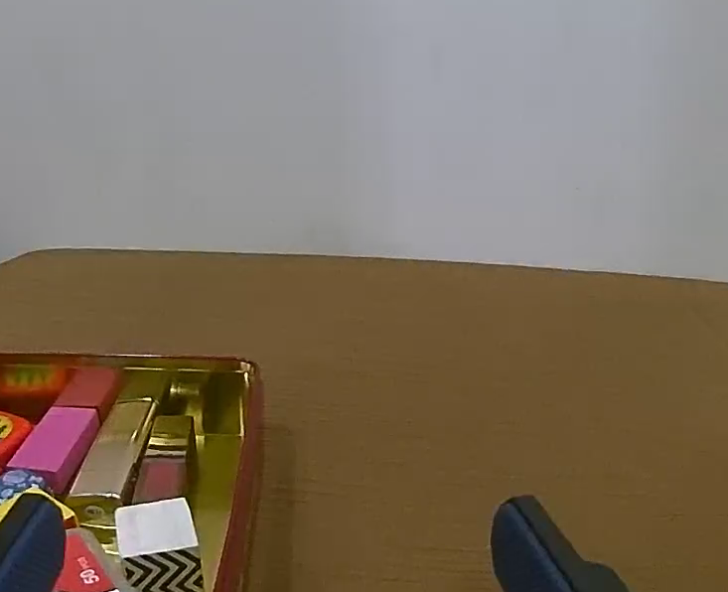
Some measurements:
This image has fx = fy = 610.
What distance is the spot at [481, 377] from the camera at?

35.7 cm, roughly.

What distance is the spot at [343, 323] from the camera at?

42.8 cm, roughly.

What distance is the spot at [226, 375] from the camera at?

29.2 cm, roughly.

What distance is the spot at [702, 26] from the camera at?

48.8 cm, roughly.

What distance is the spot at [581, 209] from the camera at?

57.7 cm, roughly.

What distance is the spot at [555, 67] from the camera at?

52.8 cm, roughly.

